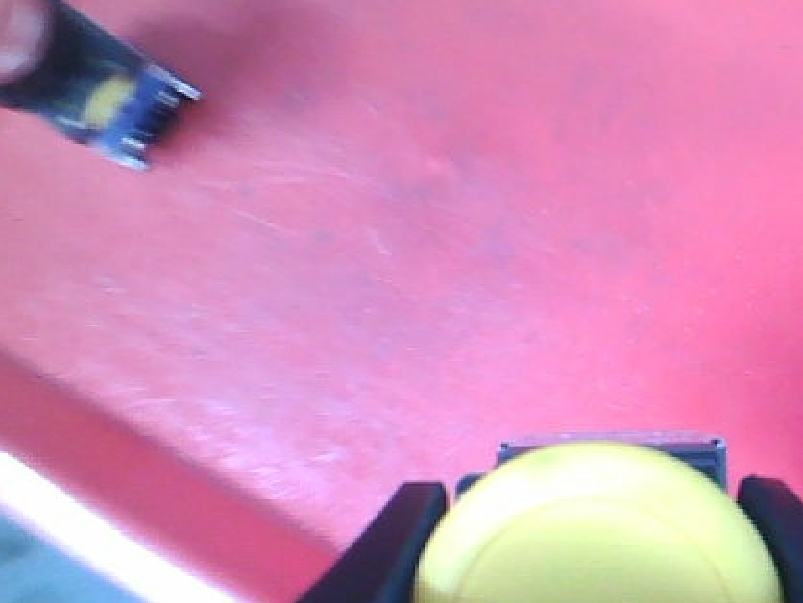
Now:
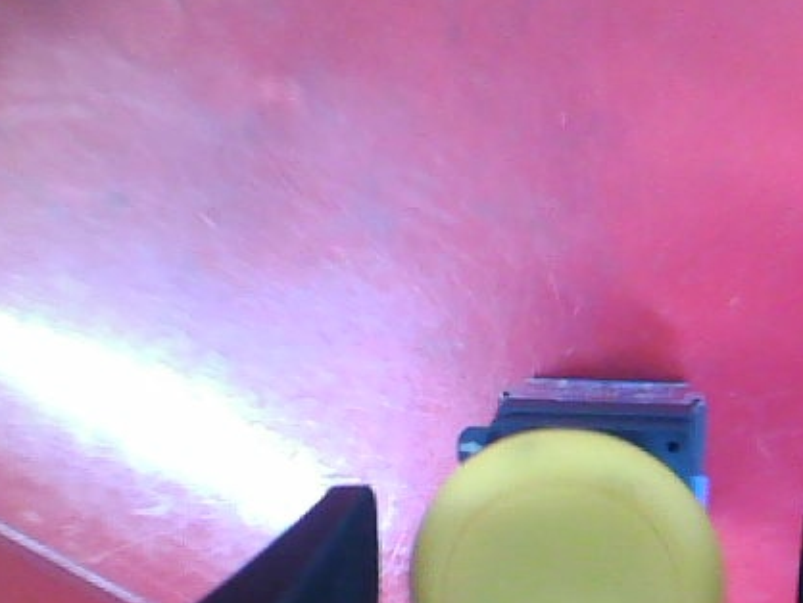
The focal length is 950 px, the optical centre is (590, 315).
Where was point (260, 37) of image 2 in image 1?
[429, 132]
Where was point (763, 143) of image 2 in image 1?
[764, 200]
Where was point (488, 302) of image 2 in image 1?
[576, 306]
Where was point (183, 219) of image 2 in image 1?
[369, 251]
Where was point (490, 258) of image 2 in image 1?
[578, 276]
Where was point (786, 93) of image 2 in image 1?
[779, 168]
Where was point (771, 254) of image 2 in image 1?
[771, 274]
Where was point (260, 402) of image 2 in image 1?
[414, 376]
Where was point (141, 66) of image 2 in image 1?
[348, 151]
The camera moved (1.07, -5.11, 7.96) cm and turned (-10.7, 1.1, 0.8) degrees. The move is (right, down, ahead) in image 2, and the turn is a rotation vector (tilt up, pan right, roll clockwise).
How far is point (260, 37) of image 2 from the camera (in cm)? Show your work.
Same point in image 1: (429, 132)
Lens distortion: small
With the camera's turn undone = (429, 132) rotated by (10.7, -1.1, -0.8) degrees = (397, -60)
Parallax in x = 397 − 260 = 137 px
Pixels from centre = 397 − 590 = -193 px
Depth = (focal length × move right − pixels from centre × move ahead) ÷ parallax = (950 × 1.07 − (-193) × 7.96) ÷ 137 = (1016.5 − (-1536.28)) ÷ 137 = 2552.78 ÷ 137 = 18.6 cm
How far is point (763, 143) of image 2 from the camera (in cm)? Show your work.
Same point in image 1: (764, 200)
Lens distortion: small
With the camera's turn undone = (764, 200) rotated by (10.7, -1.1, -0.8) degrees = (749, 12)
Parallax in y = 12 − 143 = -131 px
Pixels from centre = 12 − 315 = -303 px
Depth = (focal length × move down − pixels from centre × move ahead) ÷ parallax = (950 × (-5.11) − (-303) × 7.96) ÷ (-131) = (-4854.5 − (-2411.88)) ÷ (-131) = -2442.62 ÷ (-131) = 18.6 cm
